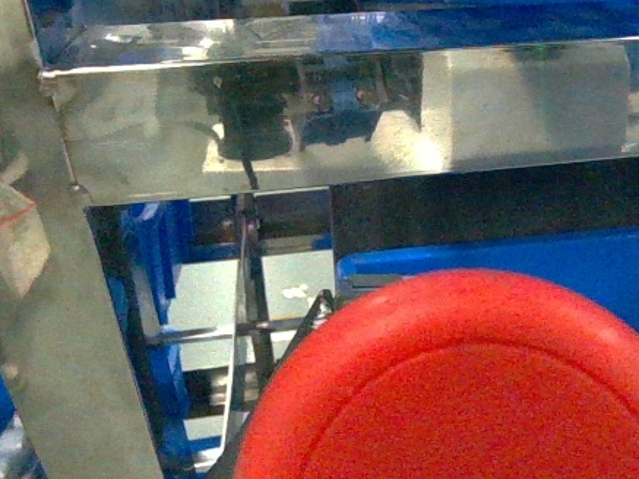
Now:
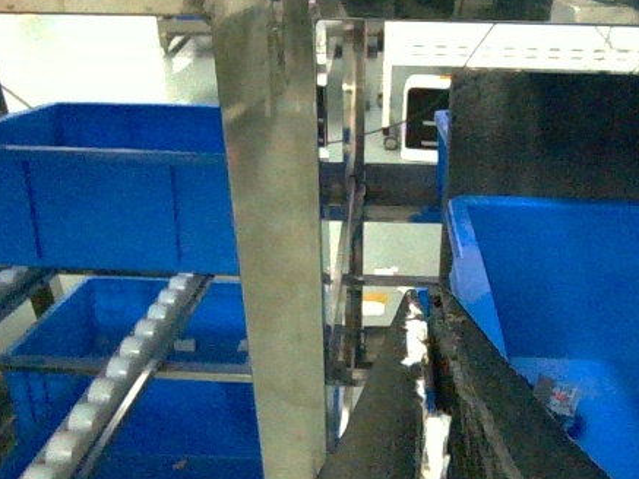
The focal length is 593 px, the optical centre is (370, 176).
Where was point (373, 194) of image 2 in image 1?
[269, 227]
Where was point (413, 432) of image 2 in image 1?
on the gripper
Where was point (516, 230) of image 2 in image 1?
hidden
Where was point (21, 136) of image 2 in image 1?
out of view
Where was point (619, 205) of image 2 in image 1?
[512, 244]
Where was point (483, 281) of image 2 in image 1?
hidden
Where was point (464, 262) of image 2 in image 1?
hidden
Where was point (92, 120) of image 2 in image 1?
out of view
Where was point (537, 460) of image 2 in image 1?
on the gripper
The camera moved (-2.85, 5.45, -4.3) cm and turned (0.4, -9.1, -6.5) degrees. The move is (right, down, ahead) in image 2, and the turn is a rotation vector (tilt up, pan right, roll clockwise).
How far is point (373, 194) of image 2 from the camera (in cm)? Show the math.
In image 1: (269, 227)
Lens distortion: small
With the camera's turn undone = (269, 227) rotated by (-0.4, 9.1, 6.5) degrees = (359, 224)
Parallax in y = 224 - 194 = 30 px
Pixels from centre = 224 - 176 = 48 px
Depth = (focal length * move down - pixels from centre * move ahead) / parallax = (593 * 5.45 - 48 * (-4.3)) / 30 = (3231.85 - (-206.4)) / 30 = 3438.25 / 30 = 114.6 cm
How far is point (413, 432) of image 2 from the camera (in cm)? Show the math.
In image 1: it moves with the camera, so can't triangulate
Estimated depth: about 6.8 cm
